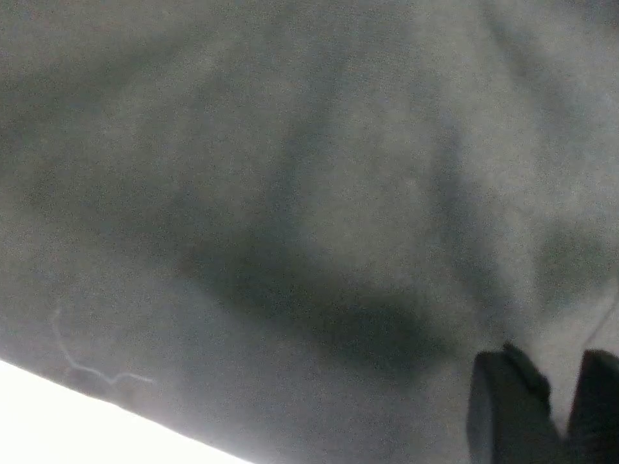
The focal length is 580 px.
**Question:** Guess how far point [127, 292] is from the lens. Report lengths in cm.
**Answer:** 17.3 centimetres.

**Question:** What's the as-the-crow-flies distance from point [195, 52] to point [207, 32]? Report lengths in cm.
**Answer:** 0.7 centimetres.

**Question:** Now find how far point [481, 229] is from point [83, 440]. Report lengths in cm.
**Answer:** 13.0 centimetres.

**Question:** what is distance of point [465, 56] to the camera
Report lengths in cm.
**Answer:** 16.1 centimetres.

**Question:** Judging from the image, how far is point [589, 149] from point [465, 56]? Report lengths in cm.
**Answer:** 4.2 centimetres.

